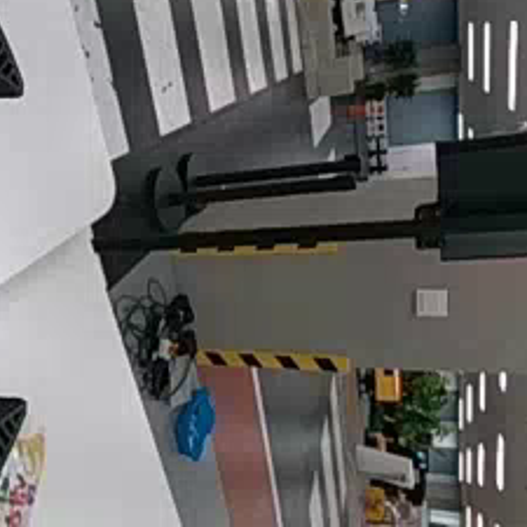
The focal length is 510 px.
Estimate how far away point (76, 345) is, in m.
0.597
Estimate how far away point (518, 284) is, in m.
2.029
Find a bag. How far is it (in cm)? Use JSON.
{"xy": [197, 415], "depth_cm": 253.0}
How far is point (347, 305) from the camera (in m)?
2.301
